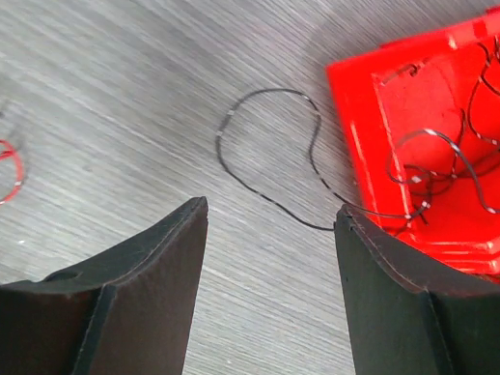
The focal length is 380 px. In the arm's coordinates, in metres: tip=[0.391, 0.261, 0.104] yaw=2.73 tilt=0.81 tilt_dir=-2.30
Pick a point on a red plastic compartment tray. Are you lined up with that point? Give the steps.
Red plastic compartment tray: pixel (466, 237)
Spot straight below the gripper: (229, 178)
Offset right in the image ≈ 0.122 m
Offset up in the image ≈ -0.029 m
Image right, in the arm's axes = (cos(yaw), sin(yaw)) = (cos(2.73), sin(2.73)) = (-0.916, 0.400)
Image up, in the arm's axes = (-sin(yaw), cos(yaw)) = (-0.400, -0.916)
Move = offset right × image right + offset up × image up = 0.122 × (-0.916, 0.400) + (-0.029) × (-0.400, -0.916) = (-0.100, 0.075) m
Target = tip + move = (0.391, 0.261) + (-0.100, 0.075) = (0.291, 0.336) m
Distance to move = √((-0.100)² + 0.075²) = 0.125 m
Lined up (within 0.02 m)? 0.125 ≥ 0.02, so no
